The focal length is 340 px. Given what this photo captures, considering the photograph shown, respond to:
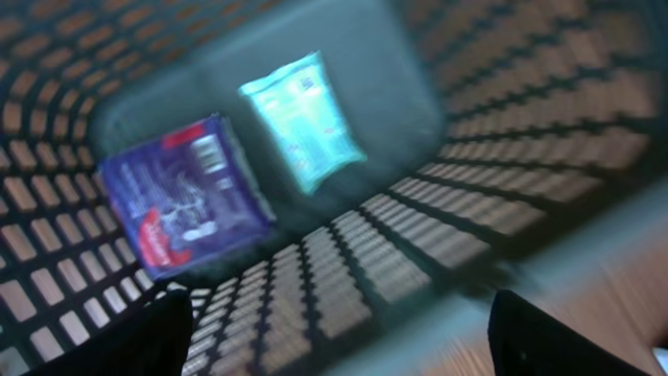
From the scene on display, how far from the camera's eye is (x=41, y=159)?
271 millimetres

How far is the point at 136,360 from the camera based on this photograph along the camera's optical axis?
71mm

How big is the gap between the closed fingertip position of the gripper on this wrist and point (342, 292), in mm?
117

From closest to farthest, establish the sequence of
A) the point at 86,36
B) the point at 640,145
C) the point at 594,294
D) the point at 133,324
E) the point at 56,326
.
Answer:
the point at 133,324 → the point at 640,145 → the point at 56,326 → the point at 86,36 → the point at 594,294

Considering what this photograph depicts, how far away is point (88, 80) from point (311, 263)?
26.0 cm

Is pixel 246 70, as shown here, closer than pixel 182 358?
No

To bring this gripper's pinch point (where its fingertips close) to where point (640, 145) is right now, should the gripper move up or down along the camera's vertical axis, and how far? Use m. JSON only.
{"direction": "up", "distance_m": 0.056}

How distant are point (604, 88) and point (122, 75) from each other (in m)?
0.388

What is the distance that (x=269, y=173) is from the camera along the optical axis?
36.9 centimetres

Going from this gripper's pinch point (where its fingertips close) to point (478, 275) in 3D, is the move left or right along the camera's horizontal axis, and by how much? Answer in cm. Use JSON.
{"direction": "right", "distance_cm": 6.8}

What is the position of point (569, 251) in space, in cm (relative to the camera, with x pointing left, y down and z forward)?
(-10.1, 2.7, 14.5)

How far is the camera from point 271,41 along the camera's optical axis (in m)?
0.365

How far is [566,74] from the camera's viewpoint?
0.738ft

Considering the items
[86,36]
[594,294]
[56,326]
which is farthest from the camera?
[594,294]

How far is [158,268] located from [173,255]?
0.063 ft

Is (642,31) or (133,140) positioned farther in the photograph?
(133,140)

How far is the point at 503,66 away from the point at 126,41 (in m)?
0.315

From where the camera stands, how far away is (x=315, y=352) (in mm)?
167

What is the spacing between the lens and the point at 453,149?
356 mm

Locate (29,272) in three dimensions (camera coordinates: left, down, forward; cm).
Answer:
(20.1, 5.5, 22.1)

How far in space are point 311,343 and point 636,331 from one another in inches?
20.67

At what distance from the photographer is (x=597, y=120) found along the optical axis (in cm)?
20.6

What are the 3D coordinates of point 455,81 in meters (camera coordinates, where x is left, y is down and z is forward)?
(-0.120, -0.107, 0.337)

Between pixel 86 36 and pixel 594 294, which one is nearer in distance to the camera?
pixel 86 36

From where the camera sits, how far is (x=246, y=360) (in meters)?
0.189

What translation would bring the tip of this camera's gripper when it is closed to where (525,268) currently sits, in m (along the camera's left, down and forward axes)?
(-0.085, 0.001, 0.053)

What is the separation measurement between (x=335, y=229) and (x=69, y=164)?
24.6 centimetres
